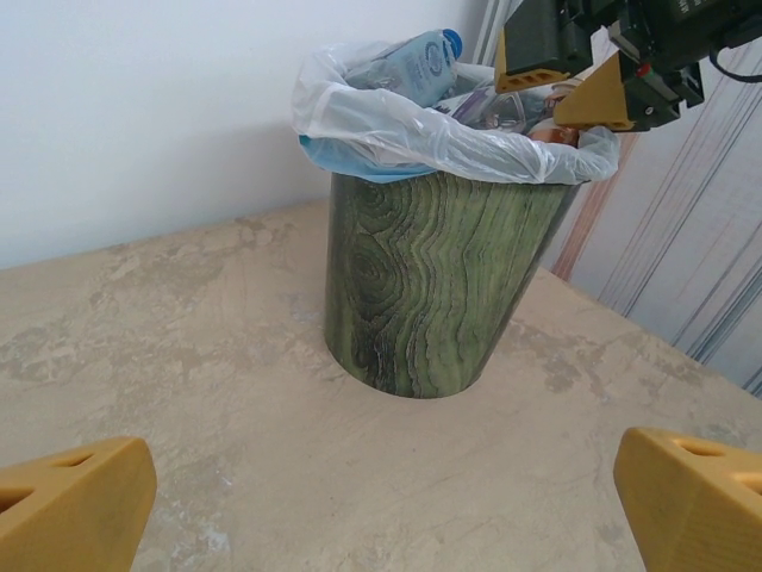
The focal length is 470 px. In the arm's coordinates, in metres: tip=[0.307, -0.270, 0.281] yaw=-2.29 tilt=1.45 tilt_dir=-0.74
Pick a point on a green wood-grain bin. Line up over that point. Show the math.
Green wood-grain bin: pixel (435, 253)
Spot straight below the gripper: below the image
Error right in the image ≈ 0.058 m
Error up in the image ≈ 0.250 m
Image right, in the arm's axes = (cos(yaw), sin(yaw)) = (cos(-2.29), sin(-2.29)) = (-0.659, -0.752)
Image up, in the arm's axes = (-sin(yaw), cos(yaw)) = (0.752, -0.659)
Move = error right * image right + error up * image up = 0.058 * (-0.659, -0.752) + 0.250 * (0.752, -0.659) = (0.150, -0.208) m
New position = tip + move = (0.307, -0.270) + (0.150, -0.208) = (0.457, -0.478) m
Distance to move = sqrt(0.150^2 + (-0.208)^2) = 0.256 m
Lined up already (within 0.02 m)? 0.256 >= 0.02, so no
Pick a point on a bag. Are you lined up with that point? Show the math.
Bag: pixel (372, 136)
Spot straight below the gripper: below the image
Error right in the image ≈ -0.005 m
Error up in the image ≈ 0.236 m
Image right, in the arm's axes = (cos(yaw), sin(yaw)) = (cos(-2.29), sin(-2.29)) = (-0.659, -0.752)
Image up, in the arm's axes = (-sin(yaw), cos(yaw)) = (0.752, -0.659)
Move = error right * image right + error up * image up = -0.005 * (-0.659, -0.752) + 0.236 * (0.752, -0.659) = (0.181, -0.152) m
New position = tip + move = (0.307, -0.270) + (0.181, -0.152) = (0.488, -0.422) m
Distance to move = sqrt(0.181^2 + (-0.152)^2) = 0.236 m
Lined up (within 0.02 m)? 0.236 >= 0.02, so no
